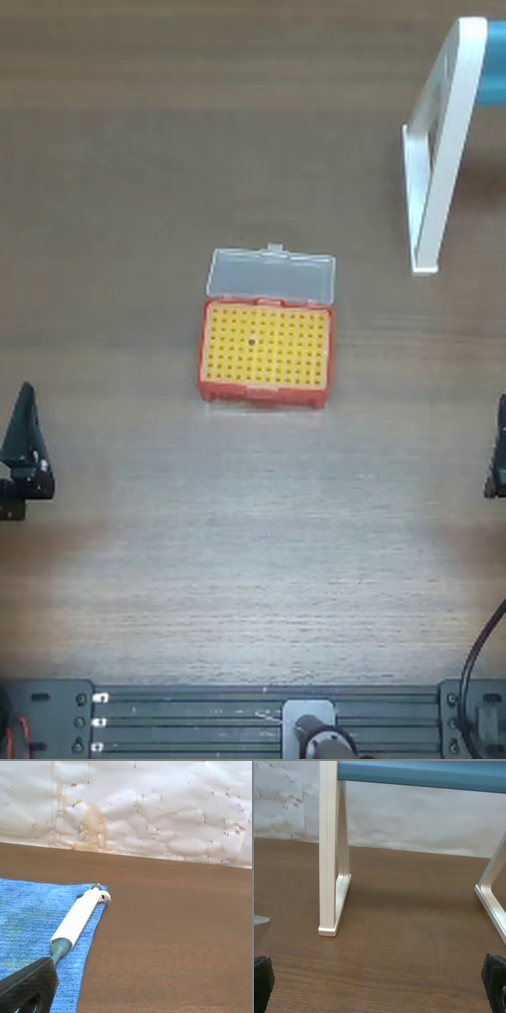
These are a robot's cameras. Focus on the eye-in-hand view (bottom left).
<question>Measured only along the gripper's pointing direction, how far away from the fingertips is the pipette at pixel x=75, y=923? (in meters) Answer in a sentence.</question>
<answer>The forward offset of the pipette at pixel x=75, y=923 from the gripper's fingertips along the gripper's pointing direction is 0.193 meters.</answer>
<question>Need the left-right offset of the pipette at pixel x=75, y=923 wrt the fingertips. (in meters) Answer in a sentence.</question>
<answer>I need to move sideways to line up with the pipette at pixel x=75, y=923, and the move is 0.135 meters left.</answer>
